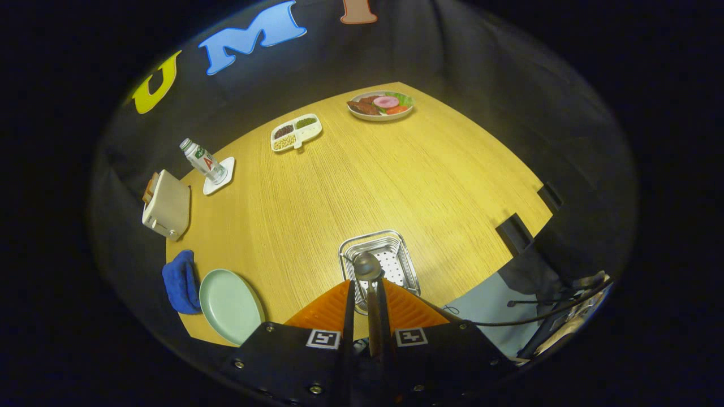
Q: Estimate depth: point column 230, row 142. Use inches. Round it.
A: Approximately 23 inches.
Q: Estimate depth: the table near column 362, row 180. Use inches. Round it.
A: Approximately 15 inches.
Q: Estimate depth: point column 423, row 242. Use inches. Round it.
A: Approximately 11 inches.
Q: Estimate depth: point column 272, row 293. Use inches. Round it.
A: Approximately 11 inches.
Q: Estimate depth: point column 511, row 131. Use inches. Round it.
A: Approximately 17 inches.
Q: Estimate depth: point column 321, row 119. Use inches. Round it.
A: Approximately 21 inches.
